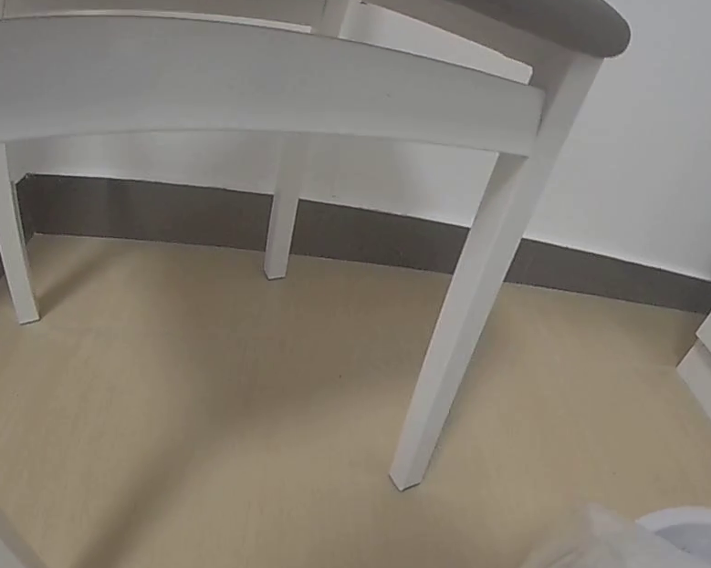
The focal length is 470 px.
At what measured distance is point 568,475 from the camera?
488 millimetres

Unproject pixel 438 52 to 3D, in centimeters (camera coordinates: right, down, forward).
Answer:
(9.2, -31.2, 61.5)

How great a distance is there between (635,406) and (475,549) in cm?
38.3

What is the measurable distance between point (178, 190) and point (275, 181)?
0.140m

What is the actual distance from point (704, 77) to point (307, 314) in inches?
28.08

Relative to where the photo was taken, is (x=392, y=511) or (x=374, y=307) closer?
(x=392, y=511)

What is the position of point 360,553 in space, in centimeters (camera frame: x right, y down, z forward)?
(-0.9, 23.9, 39.2)

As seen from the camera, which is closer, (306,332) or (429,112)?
(429,112)

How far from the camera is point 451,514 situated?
43.3 centimetres

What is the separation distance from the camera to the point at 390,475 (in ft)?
1.516

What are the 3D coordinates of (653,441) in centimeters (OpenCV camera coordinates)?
(41.4, 22.2, 55.0)

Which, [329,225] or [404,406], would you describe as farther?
[329,225]

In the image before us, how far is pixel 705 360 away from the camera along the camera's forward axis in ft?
2.062

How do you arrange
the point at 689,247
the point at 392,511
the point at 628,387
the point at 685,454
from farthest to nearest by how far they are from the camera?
the point at 689,247 > the point at 628,387 > the point at 685,454 > the point at 392,511

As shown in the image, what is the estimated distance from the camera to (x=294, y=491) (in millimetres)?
440

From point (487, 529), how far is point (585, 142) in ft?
1.947

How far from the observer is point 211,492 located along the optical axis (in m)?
0.429

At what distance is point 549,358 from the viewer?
0.674 meters

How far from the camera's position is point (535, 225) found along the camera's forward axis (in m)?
0.773

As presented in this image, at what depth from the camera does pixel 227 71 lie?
6.76 inches

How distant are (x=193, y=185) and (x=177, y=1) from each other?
268mm

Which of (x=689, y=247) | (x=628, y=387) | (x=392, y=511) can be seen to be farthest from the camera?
(x=689, y=247)

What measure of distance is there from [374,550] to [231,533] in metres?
0.130
